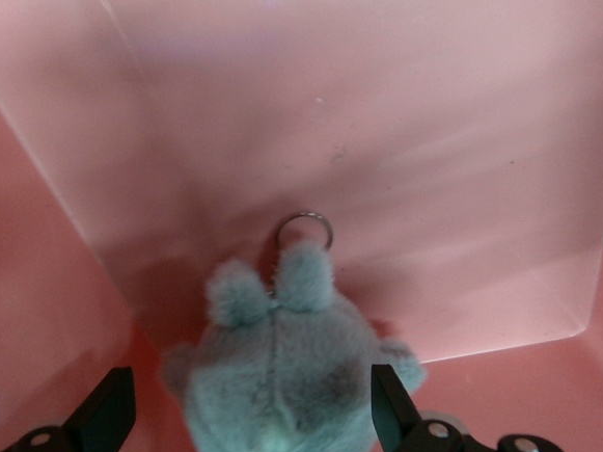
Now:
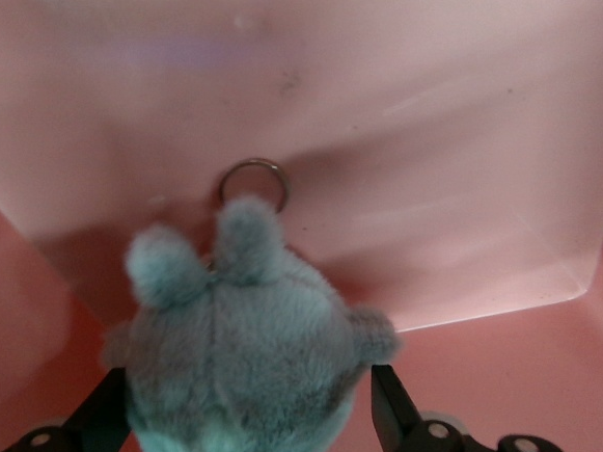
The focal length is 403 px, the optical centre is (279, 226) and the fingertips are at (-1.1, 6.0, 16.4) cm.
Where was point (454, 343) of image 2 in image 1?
[469, 373]
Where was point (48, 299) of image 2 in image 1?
[117, 323]
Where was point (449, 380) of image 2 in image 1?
[467, 406]
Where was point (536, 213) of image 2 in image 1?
[537, 260]
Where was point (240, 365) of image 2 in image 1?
[296, 377]
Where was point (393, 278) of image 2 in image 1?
[416, 314]
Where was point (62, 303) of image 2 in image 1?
[127, 327]
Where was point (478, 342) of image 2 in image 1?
[491, 372]
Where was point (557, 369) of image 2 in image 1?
[562, 397]
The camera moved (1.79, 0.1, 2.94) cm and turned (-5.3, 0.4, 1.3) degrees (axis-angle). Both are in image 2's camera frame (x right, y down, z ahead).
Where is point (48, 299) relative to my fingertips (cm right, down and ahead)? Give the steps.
Same point in image 1: (117, 323)
Lens distortion: small
With the camera's turn undone = (117, 323) rotated by (5.3, -0.4, -1.3) degrees = (118, 288)
Disparity in x = 118 - 48 = 70 px
Pixels from centre = 118 - 279 = -161 px
Depth = (focal length * move right - pixels from centre * move ahead) / disparity = (403 * 1.79 - (-161) * 2.94) / 70 = (721.37 - (-473.34)) / 70 = 1194.71 / 70 = 17.1 cm
Right of the camera ~ -10.0 cm
Down from the camera ~ 3.1 cm
From the fingertips = (right, down, depth) - fingertips = (-10.0, 3.1, 17.1) - (-1.1, 6.0, 16.4) = (-8.9, -2.9, 0.7) cm
Between the fingers? no
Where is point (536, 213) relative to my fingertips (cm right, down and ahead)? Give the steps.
Same point in image 1: (537, 260)
Lens distortion: small
With the camera's turn undone = (537, 260) rotated by (5.3, -0.4, -1.3) degrees = (533, 217)
Disparity in y = 217 - 213 = 4 px, too small to triangulate
Depth ~ 14.9 cm
Right of the camera = (x - centre x) * depth / focal length = (536 - 279) * 14.9 / 403 = 9.5 cm
Down from the camera = (y - centre y) * depth / focal length = (213 - 226) * 14.9 / 403 = -0.5 cm
From the fingertips = (right, down, depth) - fingertips = (9.5, -0.5, 14.9) - (-1.1, 6.0, 16.4) = (10.6, -6.5, -1.5) cm
Between the fingers? no
